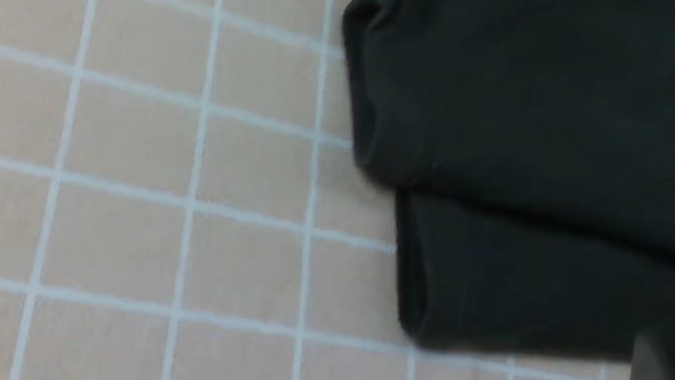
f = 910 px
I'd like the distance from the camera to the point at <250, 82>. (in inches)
Roughly 14.2 inches

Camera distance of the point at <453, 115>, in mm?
Roughly 386 millimetres

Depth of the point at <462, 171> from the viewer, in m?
Roughly 0.377 metres

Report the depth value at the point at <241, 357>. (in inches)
Roughly 12.9 inches

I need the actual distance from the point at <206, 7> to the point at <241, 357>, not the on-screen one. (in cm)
Roughly 13.7 centimetres

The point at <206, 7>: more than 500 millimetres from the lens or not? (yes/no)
No

